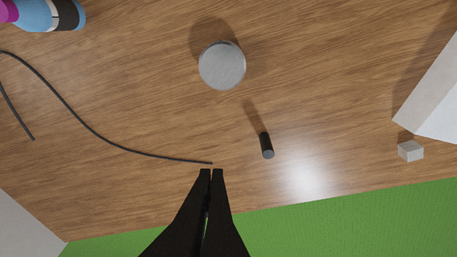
the move, not forward, that aims the claw at the bottle seen at (43,14), in mm? Answer: 249 mm left, then 86 mm up
In order to align with the cylinder seen at (266,145), should the arm translate left or right? Answer: right
on the wrist cam picture how far up or down is the can seen at (222,65) from where the fingers aim
(in mm) Answer: 12 mm up
What's the distance from the claw tips to the spot at pixel (356,81), in mm? Answer: 396 mm
distance camera the cylinder seen at (266,145)
(in mm) Answer: 387 mm
What lateral offset do the fingertips have to make up to be aligned with the spot at pixel (178,31), in mm? Answer: 87 mm left
In the robot's wrist image, does the tool tip move up or down to aim at the spot at pixel (178,31)? Answer: up
